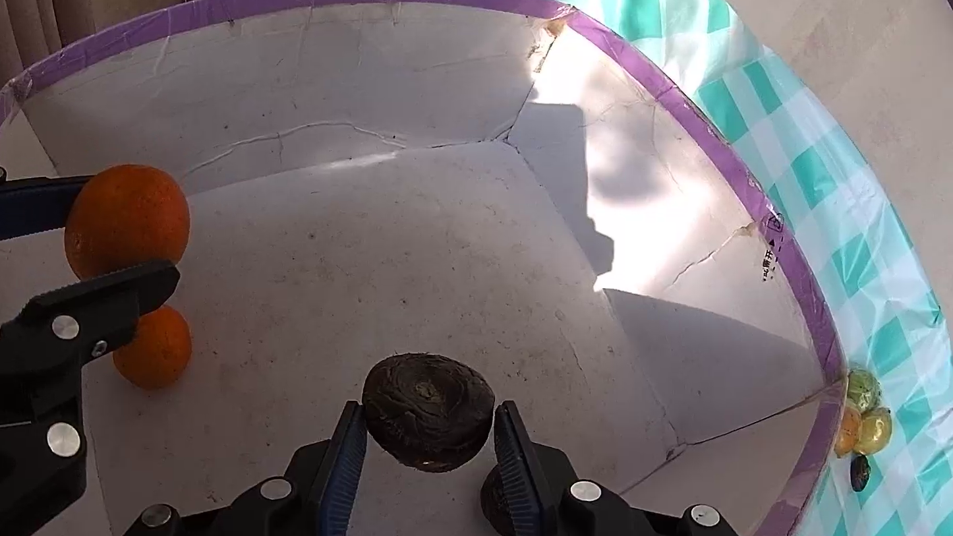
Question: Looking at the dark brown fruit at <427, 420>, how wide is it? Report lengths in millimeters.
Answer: 38 mm

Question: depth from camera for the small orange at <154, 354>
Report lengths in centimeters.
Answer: 13.8 cm

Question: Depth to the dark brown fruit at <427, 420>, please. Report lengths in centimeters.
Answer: 10.6 cm

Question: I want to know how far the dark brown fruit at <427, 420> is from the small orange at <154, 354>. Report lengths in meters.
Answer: 0.116 m

